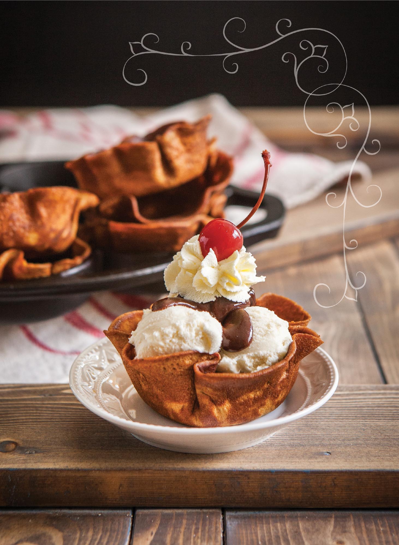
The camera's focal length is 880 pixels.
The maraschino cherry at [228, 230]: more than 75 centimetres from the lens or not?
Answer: nope
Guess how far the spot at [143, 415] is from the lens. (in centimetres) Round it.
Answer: 52 centimetres
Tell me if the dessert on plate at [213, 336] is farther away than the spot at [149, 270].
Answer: nope
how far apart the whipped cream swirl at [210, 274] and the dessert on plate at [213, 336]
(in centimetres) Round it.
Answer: 4 centimetres
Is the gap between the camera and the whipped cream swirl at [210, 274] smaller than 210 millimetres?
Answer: nope
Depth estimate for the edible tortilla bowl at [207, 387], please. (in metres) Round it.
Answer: 0.48 metres
